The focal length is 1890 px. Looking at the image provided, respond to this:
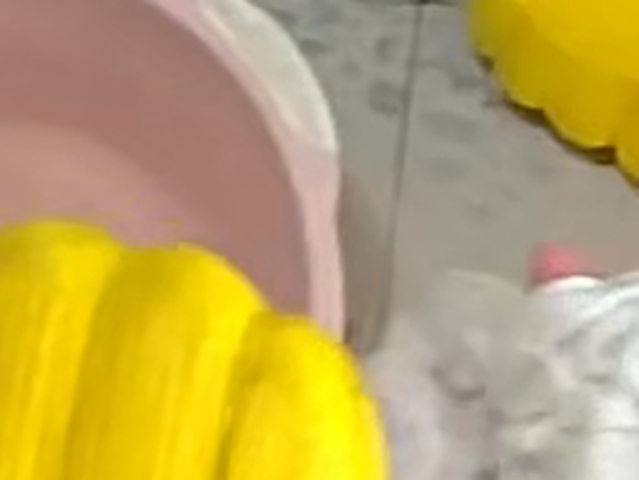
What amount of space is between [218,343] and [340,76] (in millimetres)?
501

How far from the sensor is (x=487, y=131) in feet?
2.595

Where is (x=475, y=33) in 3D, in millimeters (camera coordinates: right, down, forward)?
(66, -87, 793)

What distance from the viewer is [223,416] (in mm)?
320

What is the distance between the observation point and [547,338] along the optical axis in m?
0.399

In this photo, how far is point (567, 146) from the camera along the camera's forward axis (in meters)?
0.783

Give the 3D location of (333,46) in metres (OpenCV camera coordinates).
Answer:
(0.006, -0.084, 0.822)

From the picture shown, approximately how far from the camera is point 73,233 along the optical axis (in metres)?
0.349

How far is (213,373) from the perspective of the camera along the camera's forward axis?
322 millimetres

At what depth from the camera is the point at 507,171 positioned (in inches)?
30.54

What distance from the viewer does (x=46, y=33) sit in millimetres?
674

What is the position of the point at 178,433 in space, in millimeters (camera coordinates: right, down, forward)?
(-24, 32, 319)

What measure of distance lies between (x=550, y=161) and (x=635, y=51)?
0.066m

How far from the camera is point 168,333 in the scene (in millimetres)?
324
